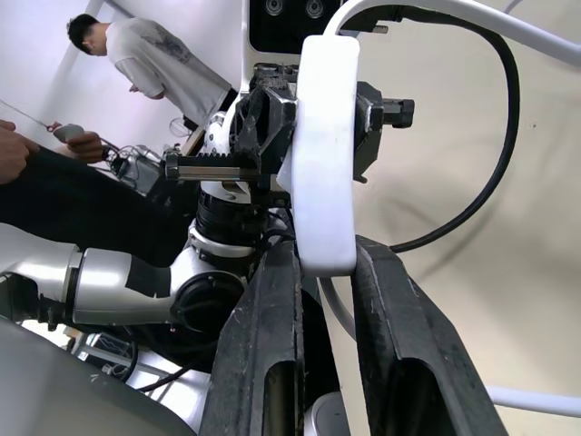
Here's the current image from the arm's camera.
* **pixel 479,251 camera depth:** 0.22 m.
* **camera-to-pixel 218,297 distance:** 0.33 m.
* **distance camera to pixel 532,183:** 0.21 m.
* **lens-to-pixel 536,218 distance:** 0.20 m.
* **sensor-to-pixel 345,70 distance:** 0.09 m.
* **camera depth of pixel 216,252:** 0.33 m.
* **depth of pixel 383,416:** 0.07 m.
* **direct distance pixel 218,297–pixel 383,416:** 0.28 m.
